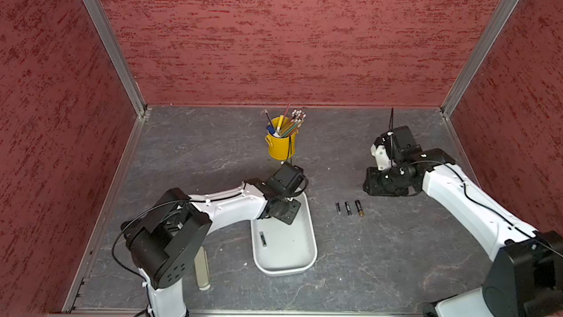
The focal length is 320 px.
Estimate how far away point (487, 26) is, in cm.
99.1
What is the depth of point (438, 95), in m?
1.230
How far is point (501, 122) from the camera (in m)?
0.982
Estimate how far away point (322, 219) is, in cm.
95.4
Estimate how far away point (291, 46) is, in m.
1.059
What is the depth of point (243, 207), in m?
0.598
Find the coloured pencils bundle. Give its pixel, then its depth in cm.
(286, 125), 100.6 cm
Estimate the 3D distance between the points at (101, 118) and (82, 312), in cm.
54.3
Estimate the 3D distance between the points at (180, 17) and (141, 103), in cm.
41.6
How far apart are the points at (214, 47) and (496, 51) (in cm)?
90.1
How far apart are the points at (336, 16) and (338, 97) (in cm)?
33.8
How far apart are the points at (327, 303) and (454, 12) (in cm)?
90.7
